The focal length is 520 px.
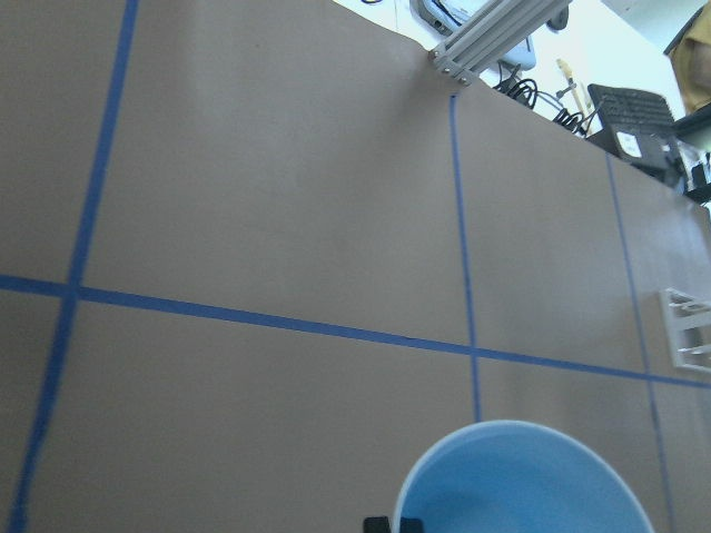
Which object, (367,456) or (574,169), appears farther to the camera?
(574,169)

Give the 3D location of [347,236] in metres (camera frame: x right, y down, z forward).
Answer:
(-0.008, -0.030, 0.514)

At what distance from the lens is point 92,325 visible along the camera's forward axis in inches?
13.98

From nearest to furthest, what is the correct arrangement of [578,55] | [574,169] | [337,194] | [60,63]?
[60,63]
[337,194]
[574,169]
[578,55]

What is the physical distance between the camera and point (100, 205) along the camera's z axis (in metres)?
0.38

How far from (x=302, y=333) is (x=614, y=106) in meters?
1.13

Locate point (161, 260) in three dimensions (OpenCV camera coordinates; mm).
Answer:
(-148, -4, 397)

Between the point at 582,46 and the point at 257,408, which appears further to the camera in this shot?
the point at 582,46

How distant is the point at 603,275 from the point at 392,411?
0.48 m

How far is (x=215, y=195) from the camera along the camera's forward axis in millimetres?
442

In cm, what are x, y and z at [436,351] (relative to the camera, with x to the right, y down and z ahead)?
(8.5, 8.8, 54.0)

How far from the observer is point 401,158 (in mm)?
597

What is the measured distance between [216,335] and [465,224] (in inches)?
13.77

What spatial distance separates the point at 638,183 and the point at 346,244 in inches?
28.71

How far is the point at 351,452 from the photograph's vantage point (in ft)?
1.46

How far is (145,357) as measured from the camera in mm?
369

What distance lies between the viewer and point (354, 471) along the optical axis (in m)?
0.44

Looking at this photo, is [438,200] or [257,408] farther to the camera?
[438,200]

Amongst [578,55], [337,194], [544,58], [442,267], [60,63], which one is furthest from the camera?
[578,55]

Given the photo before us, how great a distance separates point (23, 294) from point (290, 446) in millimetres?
221

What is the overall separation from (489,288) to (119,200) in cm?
41.6

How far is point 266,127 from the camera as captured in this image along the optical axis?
49.6cm

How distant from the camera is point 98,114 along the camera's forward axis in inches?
15.87
